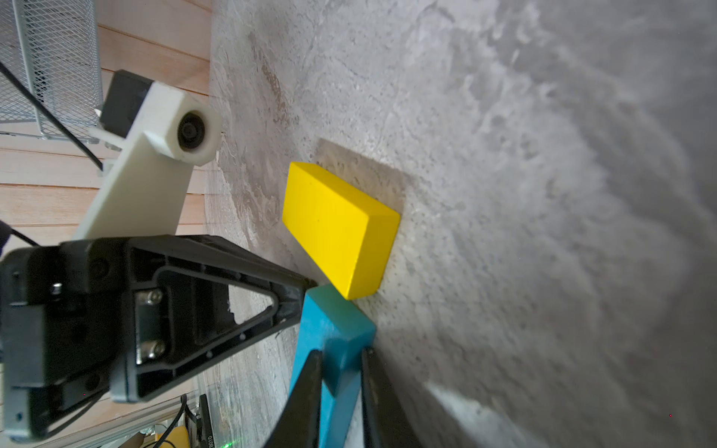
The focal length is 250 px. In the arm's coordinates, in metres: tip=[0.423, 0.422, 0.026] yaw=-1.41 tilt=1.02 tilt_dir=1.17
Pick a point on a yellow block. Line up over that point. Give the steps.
Yellow block: at (344, 227)
Going straight down, the gripper lands at: (345, 364)
Offset right in the image ≈ 0.009 m
Offset up in the image ≈ 0.048 m
Image right, in the arm's axes = (cos(yaw), sin(yaw)) = (cos(-1.41), sin(-1.41)) = (0.160, -0.987)
Image up, in the arm's axes = (-sin(yaw), cos(yaw)) = (0.987, 0.160)
Move = offset right × image right + offset up × image up = 0.009 × (0.160, -0.987) + 0.048 × (0.987, 0.160) = (0.049, -0.001) m
Goal = tip + move = (0.423, 0.422) + (0.049, -0.001) = (0.472, 0.421) m
Distance to move = √(0.049² + (-0.001)²) = 0.049 m
Lined up before moving (within 0.02 m)? 0.049 ≥ 0.02, so no
